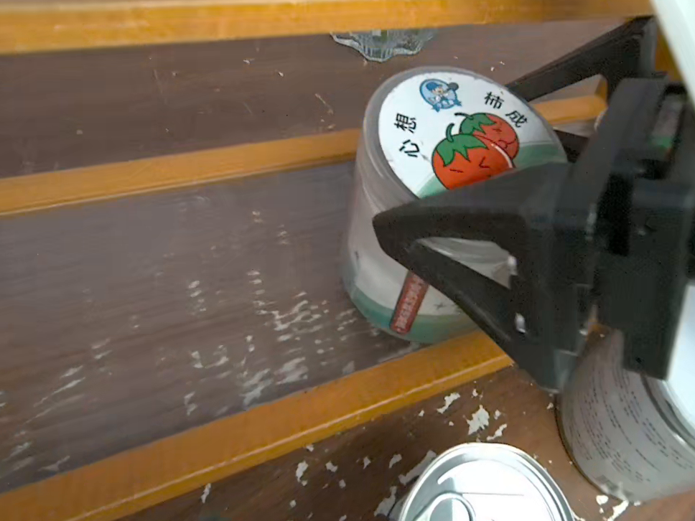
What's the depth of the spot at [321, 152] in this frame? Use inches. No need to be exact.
14
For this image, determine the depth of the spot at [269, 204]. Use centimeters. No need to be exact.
32
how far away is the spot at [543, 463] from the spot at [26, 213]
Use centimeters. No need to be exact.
31
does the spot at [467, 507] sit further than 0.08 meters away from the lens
yep
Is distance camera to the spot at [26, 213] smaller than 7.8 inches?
nope
